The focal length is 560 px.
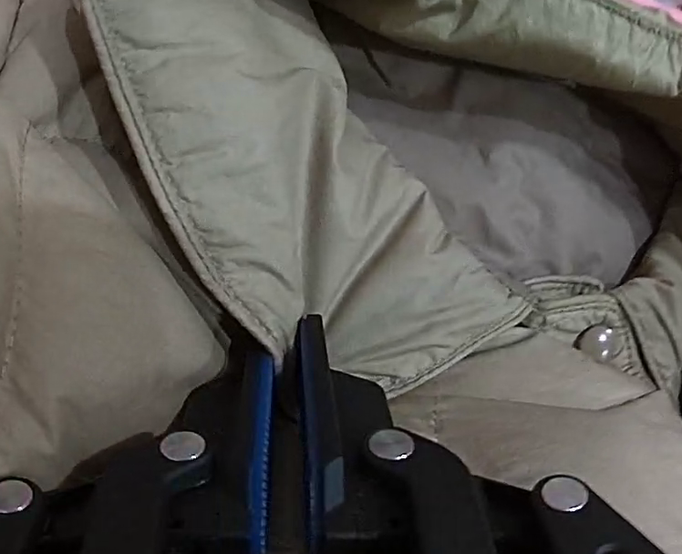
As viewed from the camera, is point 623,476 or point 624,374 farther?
point 624,374

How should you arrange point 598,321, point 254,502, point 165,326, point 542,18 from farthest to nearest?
1. point 598,321
2. point 542,18
3. point 165,326
4. point 254,502

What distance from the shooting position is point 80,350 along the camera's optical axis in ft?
0.279

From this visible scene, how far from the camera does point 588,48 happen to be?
5.12 inches

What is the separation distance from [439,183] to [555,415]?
73 mm

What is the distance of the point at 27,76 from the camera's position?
0.108 m

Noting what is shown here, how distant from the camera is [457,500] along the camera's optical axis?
7.0 cm

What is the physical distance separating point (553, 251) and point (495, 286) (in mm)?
39

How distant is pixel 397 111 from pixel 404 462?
0.110m

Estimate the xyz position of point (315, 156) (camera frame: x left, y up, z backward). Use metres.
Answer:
(0.006, 0.026, -0.120)

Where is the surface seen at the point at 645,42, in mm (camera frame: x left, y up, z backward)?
(-88, 62, -132)

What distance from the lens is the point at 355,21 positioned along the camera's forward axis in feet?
0.444

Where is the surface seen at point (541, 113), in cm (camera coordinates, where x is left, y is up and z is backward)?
(-6.9, 5.3, -17.7)

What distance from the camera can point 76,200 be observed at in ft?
0.301

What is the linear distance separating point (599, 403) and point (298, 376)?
78 mm

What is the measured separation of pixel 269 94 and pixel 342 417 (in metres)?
0.068

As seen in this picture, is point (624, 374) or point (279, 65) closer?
point (279, 65)

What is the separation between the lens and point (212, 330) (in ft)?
0.353

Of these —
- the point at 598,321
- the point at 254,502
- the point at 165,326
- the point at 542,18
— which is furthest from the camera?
the point at 598,321

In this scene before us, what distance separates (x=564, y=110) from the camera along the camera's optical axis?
0.596ft

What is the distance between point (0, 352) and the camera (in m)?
0.075
